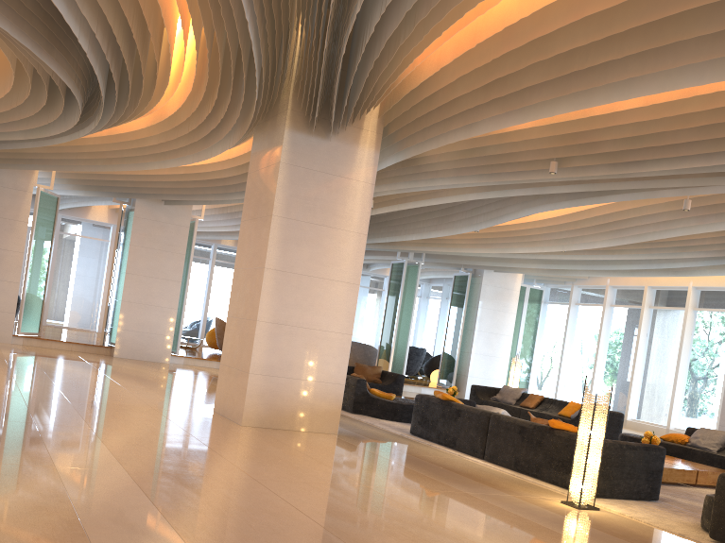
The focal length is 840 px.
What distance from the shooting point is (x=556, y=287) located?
78.1 feet

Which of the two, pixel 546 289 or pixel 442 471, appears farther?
pixel 546 289

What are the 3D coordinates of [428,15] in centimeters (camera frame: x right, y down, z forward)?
(56, -214, 727)

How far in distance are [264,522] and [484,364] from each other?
1785 centimetres

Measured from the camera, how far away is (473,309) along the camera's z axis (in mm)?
22655

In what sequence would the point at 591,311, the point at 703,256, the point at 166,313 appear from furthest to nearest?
1. the point at 591,311
2. the point at 166,313
3. the point at 703,256

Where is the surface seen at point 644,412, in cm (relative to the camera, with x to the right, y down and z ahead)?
(679, 339, 1995)

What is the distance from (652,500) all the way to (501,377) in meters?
14.5

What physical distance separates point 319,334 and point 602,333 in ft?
43.4

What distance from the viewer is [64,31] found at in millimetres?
8696

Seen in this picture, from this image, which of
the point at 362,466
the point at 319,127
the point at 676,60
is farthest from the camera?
the point at 319,127

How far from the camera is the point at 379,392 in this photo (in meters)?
13.4

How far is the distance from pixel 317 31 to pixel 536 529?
474 centimetres

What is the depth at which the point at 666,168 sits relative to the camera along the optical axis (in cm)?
911

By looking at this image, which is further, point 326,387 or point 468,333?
point 468,333

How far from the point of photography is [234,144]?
1168 centimetres

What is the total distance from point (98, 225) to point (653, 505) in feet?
69.1

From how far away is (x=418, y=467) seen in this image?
8433 mm

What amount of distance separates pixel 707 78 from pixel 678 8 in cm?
77

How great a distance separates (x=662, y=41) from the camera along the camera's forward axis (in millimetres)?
6292

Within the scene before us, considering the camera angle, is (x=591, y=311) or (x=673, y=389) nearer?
(x=673, y=389)

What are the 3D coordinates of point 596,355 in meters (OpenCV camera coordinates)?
(6.05, 2.17, 21.50)

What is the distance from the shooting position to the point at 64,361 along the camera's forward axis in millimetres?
15331
